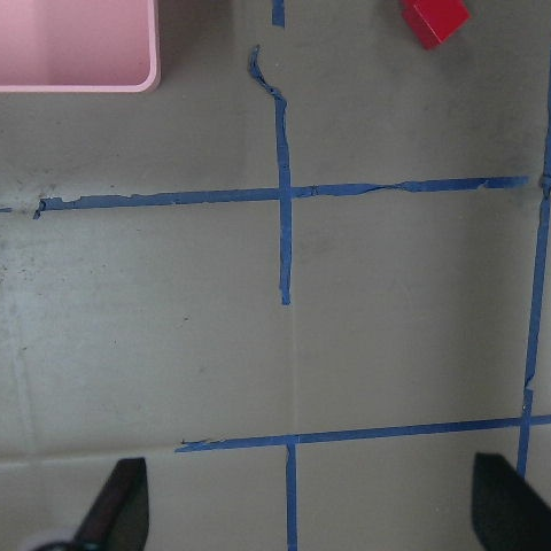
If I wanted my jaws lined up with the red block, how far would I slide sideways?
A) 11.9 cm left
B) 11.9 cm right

B) 11.9 cm right

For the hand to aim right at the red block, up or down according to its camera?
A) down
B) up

B) up

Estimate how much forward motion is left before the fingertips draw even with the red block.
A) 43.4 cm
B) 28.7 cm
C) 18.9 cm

B) 28.7 cm

